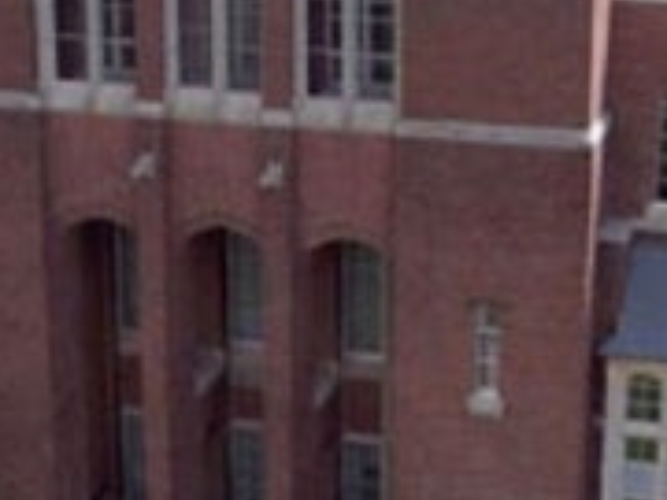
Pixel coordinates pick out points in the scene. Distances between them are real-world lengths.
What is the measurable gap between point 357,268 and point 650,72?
677 cm

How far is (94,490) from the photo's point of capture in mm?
35910

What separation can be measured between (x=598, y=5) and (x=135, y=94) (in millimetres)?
8230

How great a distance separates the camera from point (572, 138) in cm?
2974

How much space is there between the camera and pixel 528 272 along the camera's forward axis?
30581 millimetres

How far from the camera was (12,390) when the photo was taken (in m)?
34.2

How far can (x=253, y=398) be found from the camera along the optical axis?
35.6 meters

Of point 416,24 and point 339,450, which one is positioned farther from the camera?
point 339,450

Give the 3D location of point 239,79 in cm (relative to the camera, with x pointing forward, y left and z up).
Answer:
(3180, 164, 297)

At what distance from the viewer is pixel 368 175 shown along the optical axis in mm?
31259

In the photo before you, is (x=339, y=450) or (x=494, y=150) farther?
(x=339, y=450)

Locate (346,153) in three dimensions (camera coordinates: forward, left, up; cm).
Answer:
(3129, -22, 165)

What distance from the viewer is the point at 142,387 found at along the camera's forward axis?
34.1m

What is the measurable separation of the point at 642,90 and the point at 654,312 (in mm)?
3812

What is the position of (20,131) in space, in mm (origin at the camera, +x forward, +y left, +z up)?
(32682, 5605, 2120)

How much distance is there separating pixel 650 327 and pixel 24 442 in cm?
1205

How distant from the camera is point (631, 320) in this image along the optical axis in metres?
31.1

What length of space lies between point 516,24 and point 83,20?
25.8ft

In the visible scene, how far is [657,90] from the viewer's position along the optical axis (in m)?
31.2

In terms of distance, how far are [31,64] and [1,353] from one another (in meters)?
5.57
